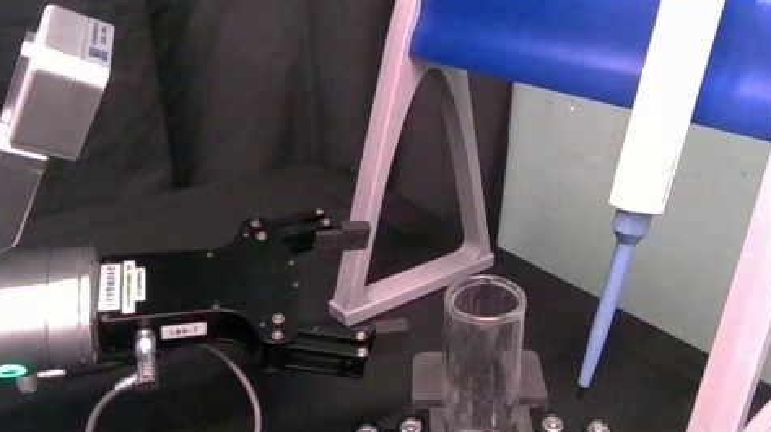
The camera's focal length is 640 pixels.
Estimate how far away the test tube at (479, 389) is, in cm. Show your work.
True size ~ 1.6 cm
Edges: (444, 389), (518, 389)
Apparent size = 518 - 444 = 74 px
Distance = focal length * true size / apparent size = 640 * 1.6 / 74 = 13.8 cm
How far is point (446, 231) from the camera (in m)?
0.682
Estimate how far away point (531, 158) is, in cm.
101.3
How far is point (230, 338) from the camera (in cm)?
33.8
